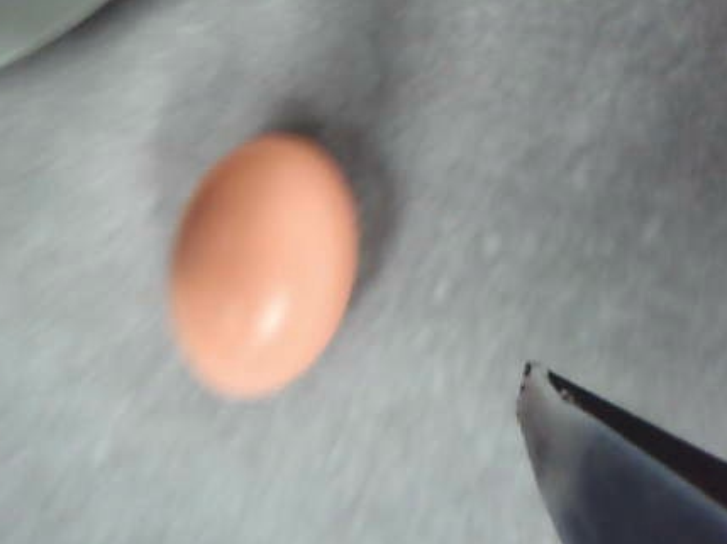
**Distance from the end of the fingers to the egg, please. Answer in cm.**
About 4.0 centimeters.

